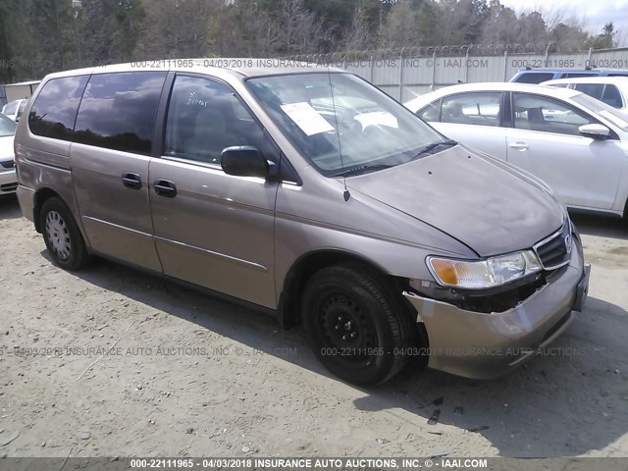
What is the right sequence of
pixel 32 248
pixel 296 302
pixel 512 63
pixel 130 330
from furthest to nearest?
pixel 512 63, pixel 32 248, pixel 130 330, pixel 296 302

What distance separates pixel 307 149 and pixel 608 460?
2.28 m

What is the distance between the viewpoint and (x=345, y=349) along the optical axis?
130 inches

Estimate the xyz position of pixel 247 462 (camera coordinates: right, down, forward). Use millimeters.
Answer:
(-332, 1138, 2781)

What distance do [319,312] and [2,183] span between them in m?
6.49

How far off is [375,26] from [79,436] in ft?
156

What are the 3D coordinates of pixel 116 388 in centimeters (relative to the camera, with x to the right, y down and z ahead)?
(-123, 95, 346)

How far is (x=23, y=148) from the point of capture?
5.29 m

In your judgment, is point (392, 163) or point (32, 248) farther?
point (32, 248)

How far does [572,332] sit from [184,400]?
262cm

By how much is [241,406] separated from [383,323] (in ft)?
3.18

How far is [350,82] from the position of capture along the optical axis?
14.2 ft

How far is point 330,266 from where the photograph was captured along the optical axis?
10.6 ft

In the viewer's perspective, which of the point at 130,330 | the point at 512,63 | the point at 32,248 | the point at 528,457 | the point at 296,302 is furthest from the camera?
the point at 512,63

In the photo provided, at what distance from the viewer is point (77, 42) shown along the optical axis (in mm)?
40062

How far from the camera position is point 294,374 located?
3.51m

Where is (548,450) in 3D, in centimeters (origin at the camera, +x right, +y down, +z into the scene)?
(116, 106, 274)

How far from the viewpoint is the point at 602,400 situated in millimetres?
3090

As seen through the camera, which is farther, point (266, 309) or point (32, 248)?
point (32, 248)

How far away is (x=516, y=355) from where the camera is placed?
2852 mm

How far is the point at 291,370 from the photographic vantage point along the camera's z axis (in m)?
3.56

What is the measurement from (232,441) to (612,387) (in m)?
2.19
